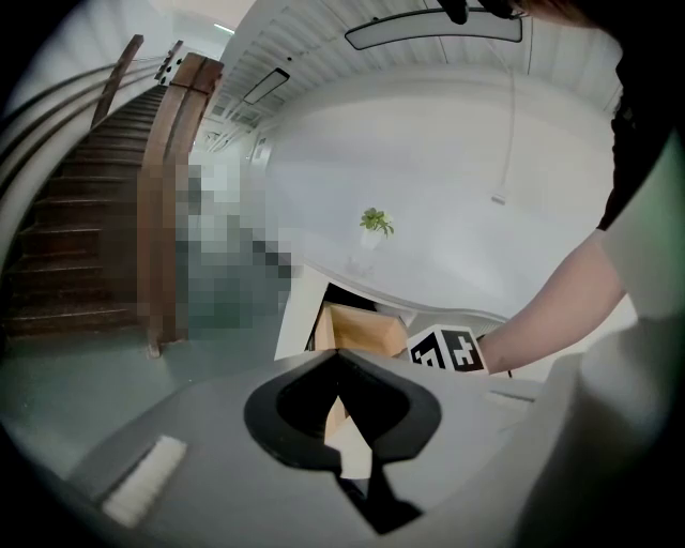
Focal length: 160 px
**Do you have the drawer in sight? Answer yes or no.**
yes

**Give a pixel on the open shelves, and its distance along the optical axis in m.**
I'd need a view that shows the open shelves, and this one doesn't.

